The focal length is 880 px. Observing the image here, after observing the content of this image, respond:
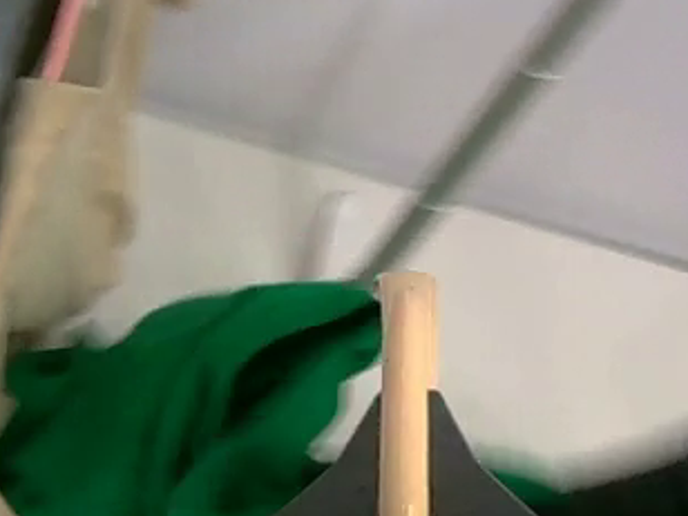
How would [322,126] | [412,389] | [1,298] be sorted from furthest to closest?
[322,126] > [1,298] > [412,389]

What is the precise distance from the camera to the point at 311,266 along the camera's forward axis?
81.6 cm

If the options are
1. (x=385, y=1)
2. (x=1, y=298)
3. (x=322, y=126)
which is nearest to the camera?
(x=1, y=298)

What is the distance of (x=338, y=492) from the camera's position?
97 millimetres

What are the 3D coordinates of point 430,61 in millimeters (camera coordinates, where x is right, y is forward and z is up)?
(82, 823, 184)

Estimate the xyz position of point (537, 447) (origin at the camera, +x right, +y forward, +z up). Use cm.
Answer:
(19.1, 84.1, -18.7)

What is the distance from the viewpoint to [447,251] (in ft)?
3.070

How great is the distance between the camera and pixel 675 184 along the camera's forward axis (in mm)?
994

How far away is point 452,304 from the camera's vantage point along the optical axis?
0.896 metres

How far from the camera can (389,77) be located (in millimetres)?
837

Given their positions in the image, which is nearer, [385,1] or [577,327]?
[385,1]

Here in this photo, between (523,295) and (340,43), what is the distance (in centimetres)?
34.3

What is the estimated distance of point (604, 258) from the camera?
104.8cm

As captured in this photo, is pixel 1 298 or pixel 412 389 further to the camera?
pixel 1 298

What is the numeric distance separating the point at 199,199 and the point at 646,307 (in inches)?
21.70

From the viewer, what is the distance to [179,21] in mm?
774

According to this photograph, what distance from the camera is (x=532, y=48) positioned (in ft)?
1.539

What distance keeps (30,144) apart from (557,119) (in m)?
0.647

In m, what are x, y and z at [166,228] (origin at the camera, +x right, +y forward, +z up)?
(-0.156, 0.794, 0.025)

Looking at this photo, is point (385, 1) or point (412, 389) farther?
point (385, 1)

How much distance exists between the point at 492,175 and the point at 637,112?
0.554ft

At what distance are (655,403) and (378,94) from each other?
458 mm

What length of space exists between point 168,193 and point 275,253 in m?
0.112
